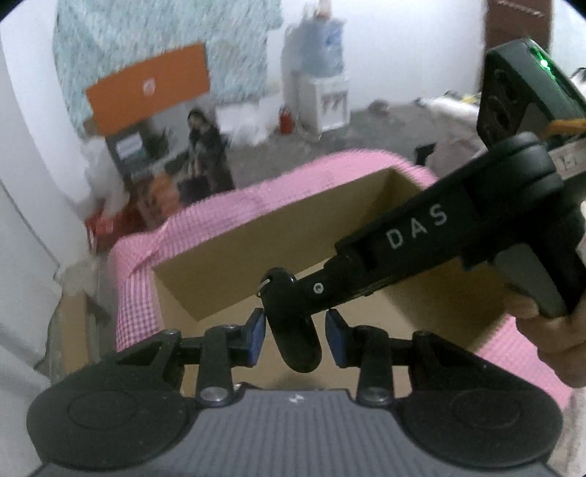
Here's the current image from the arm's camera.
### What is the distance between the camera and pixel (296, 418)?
It's about 54 millimetres away.

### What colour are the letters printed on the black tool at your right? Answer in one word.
White

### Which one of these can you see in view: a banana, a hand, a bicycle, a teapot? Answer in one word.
Hand

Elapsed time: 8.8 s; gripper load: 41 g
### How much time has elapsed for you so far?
8.8 s have elapsed.

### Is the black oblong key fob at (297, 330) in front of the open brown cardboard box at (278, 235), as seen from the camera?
yes

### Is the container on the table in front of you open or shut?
Open

